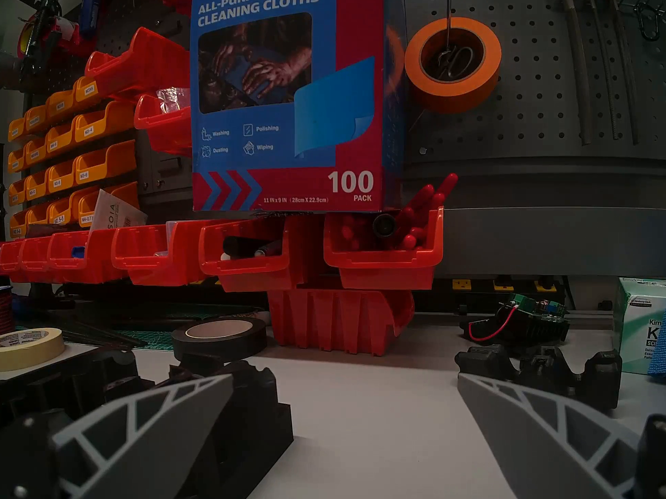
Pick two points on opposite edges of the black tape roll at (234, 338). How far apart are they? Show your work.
Physical size ≈ 10.4 cm
Edges: (173, 346), (266, 334)
Size in pixels = sqrt((266 - 173)^2 + (346 - 334)^2) = 94 px
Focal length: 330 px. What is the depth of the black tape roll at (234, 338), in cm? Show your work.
Distance from the camera = focal length * physical size / size in pixels = 330 * 10.4 / 94 = 36.5 cm
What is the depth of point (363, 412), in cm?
24.6
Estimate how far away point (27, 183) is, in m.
0.581
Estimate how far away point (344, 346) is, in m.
0.374
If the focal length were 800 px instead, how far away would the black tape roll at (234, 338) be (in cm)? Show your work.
Distance from the camera = focal length * physical size / size in pixels = 800 * 10.4 / 94 = 88.5 cm
